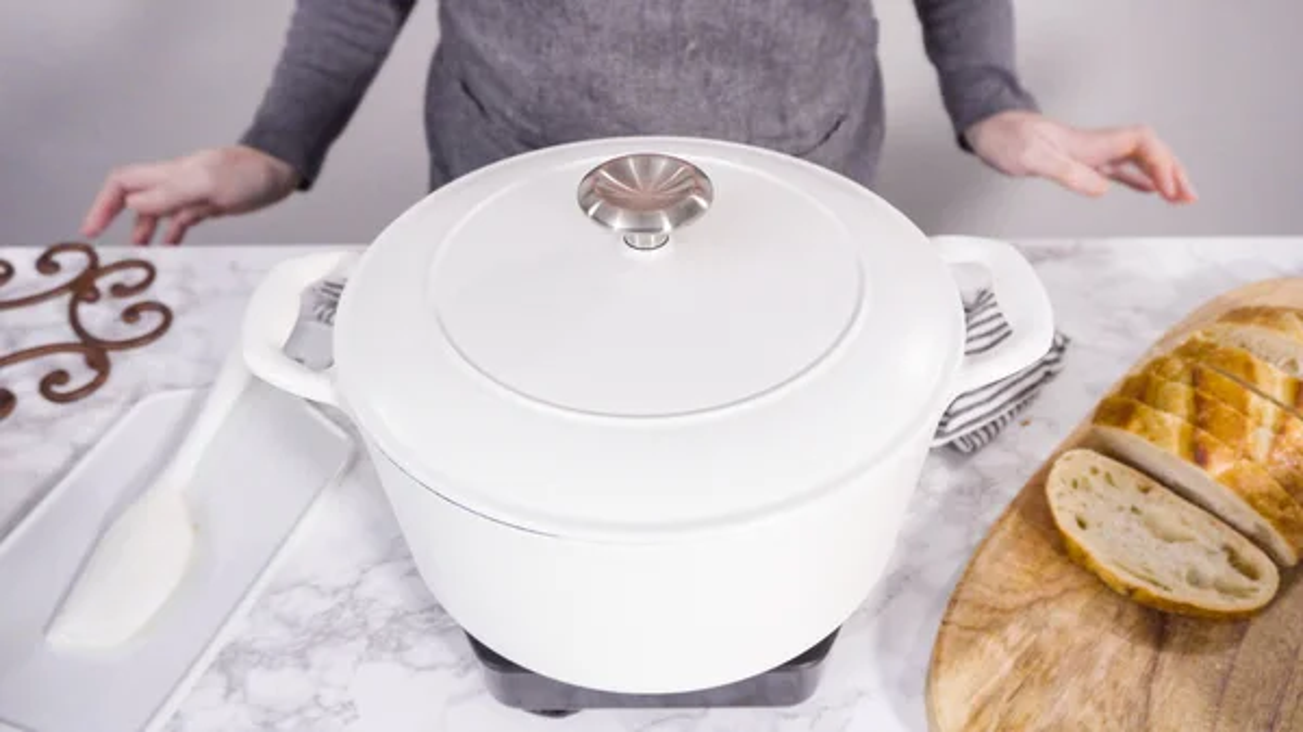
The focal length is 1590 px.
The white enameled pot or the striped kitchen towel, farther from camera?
The striped kitchen towel
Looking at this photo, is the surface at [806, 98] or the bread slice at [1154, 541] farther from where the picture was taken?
The surface at [806, 98]
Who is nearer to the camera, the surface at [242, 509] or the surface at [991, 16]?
The surface at [242, 509]
